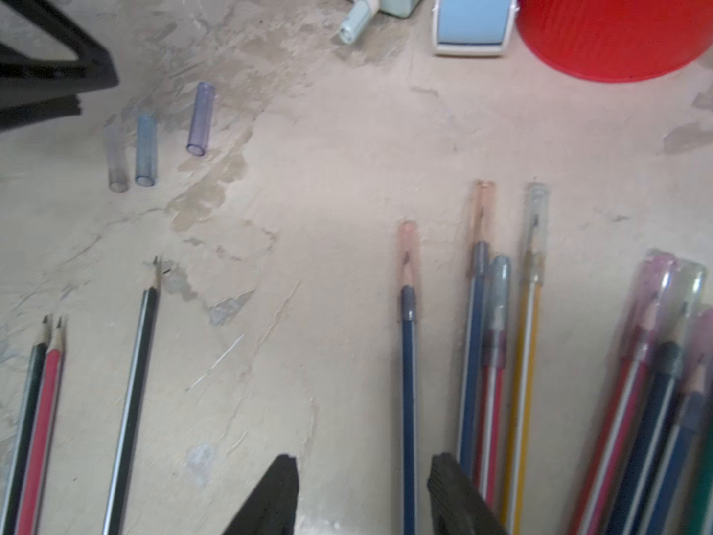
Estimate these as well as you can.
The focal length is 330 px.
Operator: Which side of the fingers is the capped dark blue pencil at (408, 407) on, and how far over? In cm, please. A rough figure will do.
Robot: right by 2
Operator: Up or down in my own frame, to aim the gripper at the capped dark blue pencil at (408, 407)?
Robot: down
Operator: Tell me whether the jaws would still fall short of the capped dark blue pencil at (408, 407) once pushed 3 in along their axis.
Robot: no
